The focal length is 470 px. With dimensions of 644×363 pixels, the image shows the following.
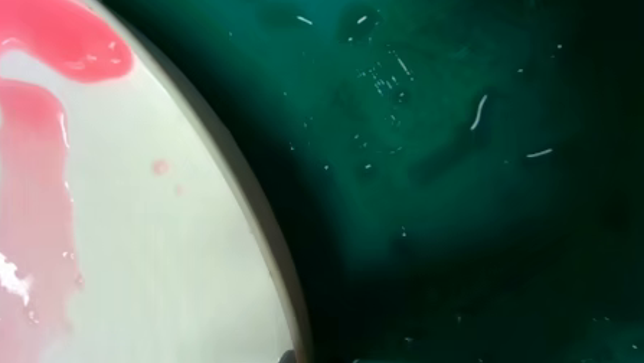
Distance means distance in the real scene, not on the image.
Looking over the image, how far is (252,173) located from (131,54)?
37 mm

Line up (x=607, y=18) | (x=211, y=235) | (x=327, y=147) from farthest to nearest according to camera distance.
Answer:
(x=211, y=235) → (x=327, y=147) → (x=607, y=18)

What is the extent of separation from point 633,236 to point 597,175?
0.036 feet

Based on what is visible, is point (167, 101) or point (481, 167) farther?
point (167, 101)

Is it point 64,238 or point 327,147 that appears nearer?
point 327,147

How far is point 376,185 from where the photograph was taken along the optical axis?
84 millimetres

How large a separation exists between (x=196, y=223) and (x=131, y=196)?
1.9 cm

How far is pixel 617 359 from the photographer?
7.6 centimetres

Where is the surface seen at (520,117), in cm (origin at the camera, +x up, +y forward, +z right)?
(1.0, 7.2, 3.0)

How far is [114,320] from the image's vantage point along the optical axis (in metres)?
0.124

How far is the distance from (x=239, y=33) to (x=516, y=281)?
6.5cm

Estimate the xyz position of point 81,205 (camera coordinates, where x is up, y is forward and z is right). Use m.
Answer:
(-0.006, 0.117, -0.061)

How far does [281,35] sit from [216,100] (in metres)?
0.019

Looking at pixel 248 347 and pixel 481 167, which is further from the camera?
pixel 248 347

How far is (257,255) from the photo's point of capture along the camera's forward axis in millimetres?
103

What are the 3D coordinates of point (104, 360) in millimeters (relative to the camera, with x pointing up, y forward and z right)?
(-51, 129, -62)

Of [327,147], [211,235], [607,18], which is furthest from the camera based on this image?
[211,235]

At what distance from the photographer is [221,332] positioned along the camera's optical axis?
112mm

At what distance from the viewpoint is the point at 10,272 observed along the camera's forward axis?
13.4cm

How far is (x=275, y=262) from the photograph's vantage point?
3.86 inches

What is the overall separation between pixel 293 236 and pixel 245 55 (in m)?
0.036

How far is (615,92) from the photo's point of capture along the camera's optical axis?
66 mm

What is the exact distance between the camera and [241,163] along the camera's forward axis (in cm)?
9.6
